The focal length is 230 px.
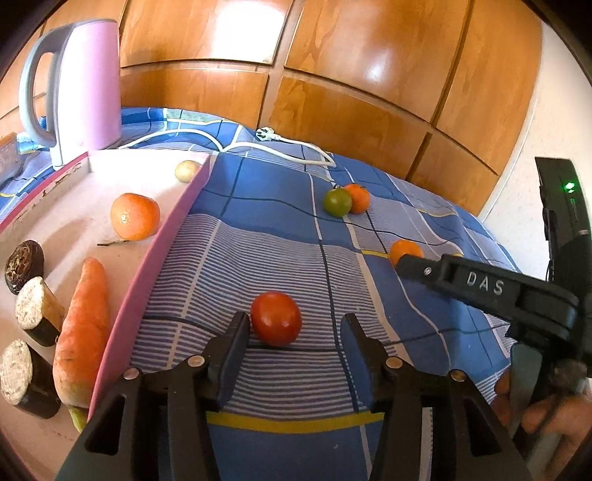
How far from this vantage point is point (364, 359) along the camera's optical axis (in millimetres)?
79

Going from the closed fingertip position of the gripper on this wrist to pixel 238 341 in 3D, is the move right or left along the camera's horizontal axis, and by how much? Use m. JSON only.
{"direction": "left", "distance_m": 0.024}

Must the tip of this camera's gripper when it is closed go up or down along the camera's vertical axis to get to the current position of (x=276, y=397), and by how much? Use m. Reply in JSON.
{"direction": "down", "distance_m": 0.035}

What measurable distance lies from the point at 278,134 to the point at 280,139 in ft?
0.11

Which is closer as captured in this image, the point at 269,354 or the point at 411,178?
the point at 269,354

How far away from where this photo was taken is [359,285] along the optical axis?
0.600 ft

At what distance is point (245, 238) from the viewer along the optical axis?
187 mm

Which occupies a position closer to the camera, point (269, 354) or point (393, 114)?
point (269, 354)

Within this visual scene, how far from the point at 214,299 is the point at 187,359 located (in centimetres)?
6.2

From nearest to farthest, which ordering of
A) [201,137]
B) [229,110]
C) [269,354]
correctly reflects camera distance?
[269,354] → [201,137] → [229,110]

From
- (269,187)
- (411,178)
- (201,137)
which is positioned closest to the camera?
(269,187)

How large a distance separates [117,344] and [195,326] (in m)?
0.05

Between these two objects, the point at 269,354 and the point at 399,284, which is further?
the point at 399,284

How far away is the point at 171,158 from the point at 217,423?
10.01 inches

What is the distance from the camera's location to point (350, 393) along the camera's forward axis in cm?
10.7

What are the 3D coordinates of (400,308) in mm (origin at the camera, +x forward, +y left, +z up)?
(174, -90, -43)

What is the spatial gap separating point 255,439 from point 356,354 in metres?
0.06

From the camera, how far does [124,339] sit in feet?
0.26

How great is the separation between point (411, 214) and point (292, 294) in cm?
29.2

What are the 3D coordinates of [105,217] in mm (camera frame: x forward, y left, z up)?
(149, 169, 35)

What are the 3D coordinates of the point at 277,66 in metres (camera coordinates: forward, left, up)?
(0.336, 0.033, 0.384)

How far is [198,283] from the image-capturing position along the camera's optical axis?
138 mm

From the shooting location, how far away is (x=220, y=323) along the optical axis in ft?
0.40

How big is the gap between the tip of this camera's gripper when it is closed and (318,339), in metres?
0.02

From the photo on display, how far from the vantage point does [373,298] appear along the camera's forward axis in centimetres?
17.5

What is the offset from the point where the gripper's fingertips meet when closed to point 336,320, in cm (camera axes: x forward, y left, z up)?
(1.8, -2.9, -0.9)

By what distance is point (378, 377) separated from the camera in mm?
69
